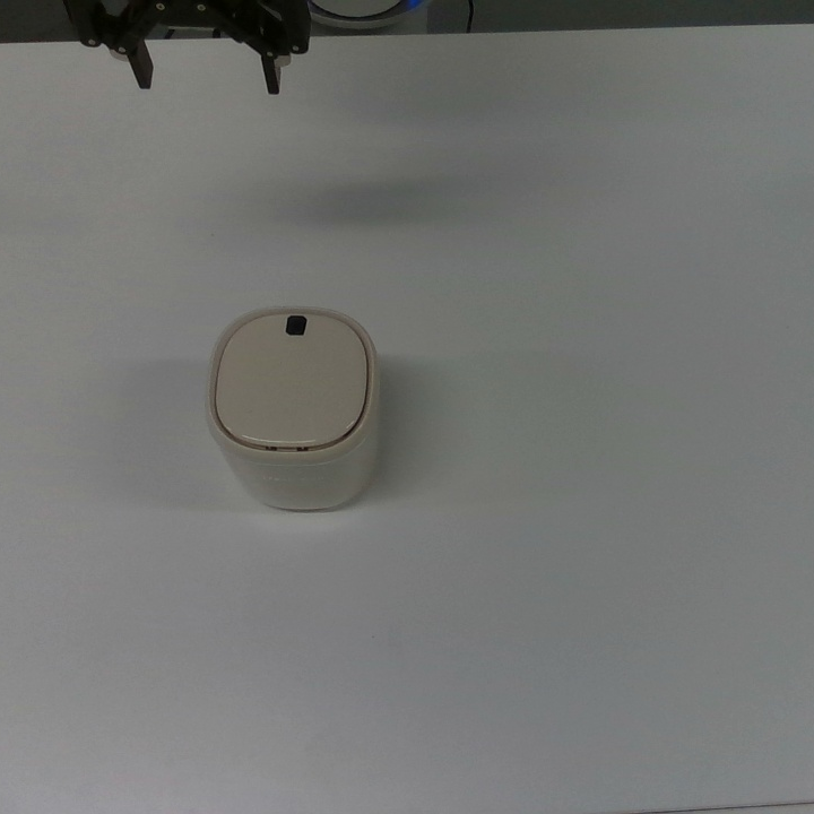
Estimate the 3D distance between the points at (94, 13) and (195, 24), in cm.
6.3
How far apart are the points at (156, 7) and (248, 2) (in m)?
0.062
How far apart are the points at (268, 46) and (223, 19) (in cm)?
3.7
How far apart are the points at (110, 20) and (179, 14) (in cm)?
5.9
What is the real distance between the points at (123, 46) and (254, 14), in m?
0.091
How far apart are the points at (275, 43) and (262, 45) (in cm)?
0.9
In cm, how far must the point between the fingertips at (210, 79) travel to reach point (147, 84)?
4.3
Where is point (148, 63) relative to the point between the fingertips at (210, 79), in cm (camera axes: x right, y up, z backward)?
-4.2, 0.9, 0.6
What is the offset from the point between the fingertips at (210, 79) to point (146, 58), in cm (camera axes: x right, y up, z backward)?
-4.1, 1.0, 1.4
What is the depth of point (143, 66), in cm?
69.0
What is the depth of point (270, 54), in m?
0.667
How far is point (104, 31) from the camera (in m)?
0.660
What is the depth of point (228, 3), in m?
0.628
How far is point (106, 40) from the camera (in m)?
0.667
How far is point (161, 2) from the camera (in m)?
0.617
